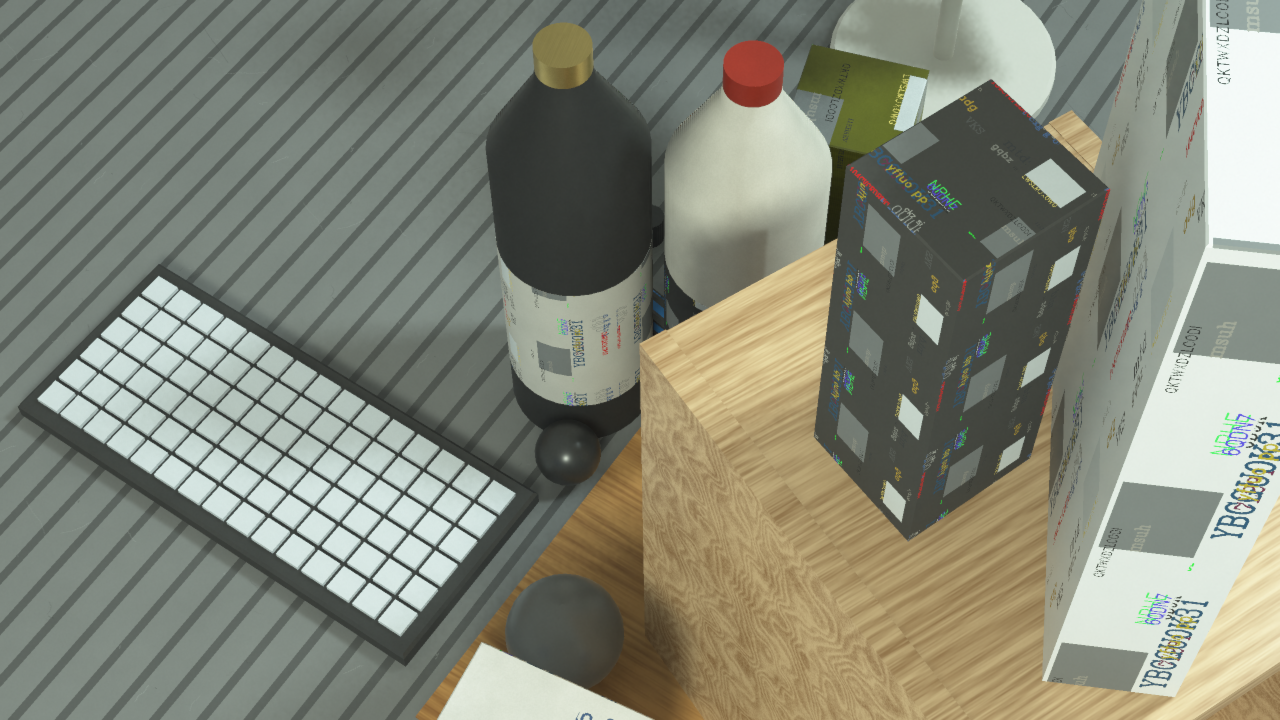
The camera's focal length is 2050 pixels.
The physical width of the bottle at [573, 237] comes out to 9 centimetres.
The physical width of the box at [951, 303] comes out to 10 centimetres.
